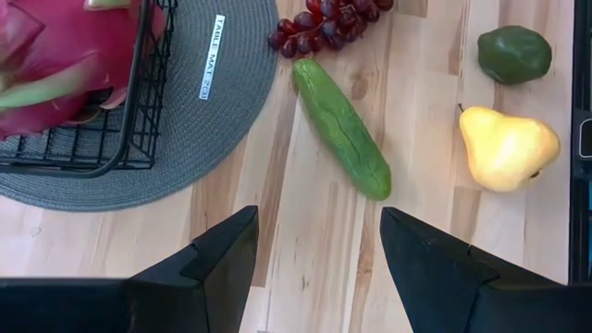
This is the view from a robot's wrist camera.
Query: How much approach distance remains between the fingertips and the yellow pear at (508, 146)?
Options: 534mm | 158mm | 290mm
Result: 158mm
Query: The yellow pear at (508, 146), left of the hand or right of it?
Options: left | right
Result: right
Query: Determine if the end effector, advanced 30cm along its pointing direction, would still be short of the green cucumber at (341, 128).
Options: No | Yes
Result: No
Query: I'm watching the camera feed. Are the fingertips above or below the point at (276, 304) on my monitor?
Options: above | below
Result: above
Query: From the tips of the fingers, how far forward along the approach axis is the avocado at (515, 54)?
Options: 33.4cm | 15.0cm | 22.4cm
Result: 22.4cm
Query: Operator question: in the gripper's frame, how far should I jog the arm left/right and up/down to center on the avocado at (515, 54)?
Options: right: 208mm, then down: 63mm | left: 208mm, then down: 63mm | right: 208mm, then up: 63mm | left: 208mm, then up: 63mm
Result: right: 208mm, then up: 63mm
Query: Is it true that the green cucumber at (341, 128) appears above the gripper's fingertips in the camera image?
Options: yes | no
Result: yes
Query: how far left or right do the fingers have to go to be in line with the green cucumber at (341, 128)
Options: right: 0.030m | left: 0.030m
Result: right: 0.030m
